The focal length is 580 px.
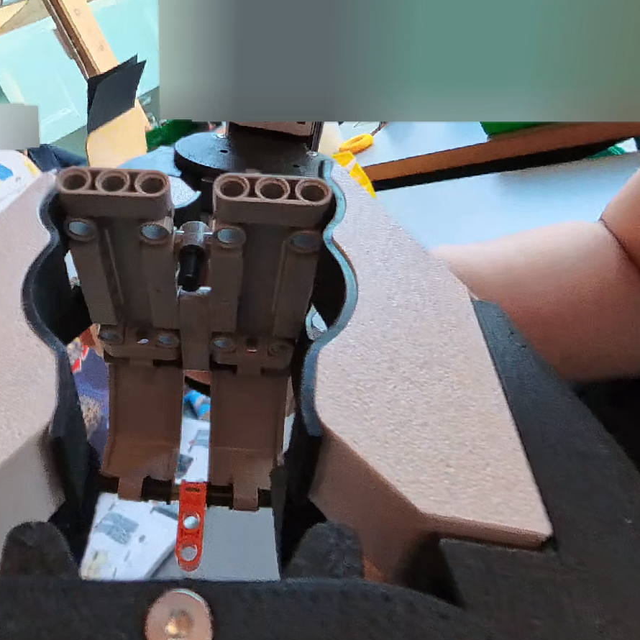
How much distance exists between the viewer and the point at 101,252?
0.127 m

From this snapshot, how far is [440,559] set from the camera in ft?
0.223

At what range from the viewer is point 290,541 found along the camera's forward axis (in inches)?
7.28

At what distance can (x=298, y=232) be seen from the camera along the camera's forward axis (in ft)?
0.413

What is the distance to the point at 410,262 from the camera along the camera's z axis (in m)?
0.105

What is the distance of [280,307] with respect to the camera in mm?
148

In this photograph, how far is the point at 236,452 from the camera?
17.9 centimetres

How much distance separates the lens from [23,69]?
13.075 feet

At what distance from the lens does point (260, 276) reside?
139 mm
